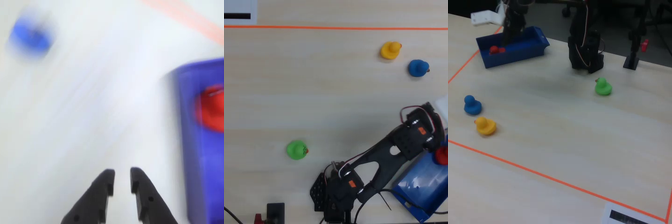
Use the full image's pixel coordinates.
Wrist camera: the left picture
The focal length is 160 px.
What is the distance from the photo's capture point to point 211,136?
24.1cm

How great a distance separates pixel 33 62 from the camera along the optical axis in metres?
0.266

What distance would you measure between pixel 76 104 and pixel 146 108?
0.108 metres

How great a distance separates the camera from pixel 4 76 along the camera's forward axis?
261 millimetres

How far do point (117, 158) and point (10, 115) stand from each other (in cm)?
18.1

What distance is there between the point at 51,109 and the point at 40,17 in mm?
167

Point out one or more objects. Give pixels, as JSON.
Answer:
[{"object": "duck", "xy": [220, 108]}]

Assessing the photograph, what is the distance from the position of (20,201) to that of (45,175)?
0.050 metres

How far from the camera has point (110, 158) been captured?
234mm

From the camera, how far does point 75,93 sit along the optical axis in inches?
10.05

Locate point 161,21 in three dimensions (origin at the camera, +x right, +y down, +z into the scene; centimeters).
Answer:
(7.9, -14.6, 27.9)

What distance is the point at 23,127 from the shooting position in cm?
24.2

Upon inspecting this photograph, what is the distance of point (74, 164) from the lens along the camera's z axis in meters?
0.230

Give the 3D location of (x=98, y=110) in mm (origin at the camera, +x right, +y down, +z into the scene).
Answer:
(-21, -2, 250)

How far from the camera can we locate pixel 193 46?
10.56 inches
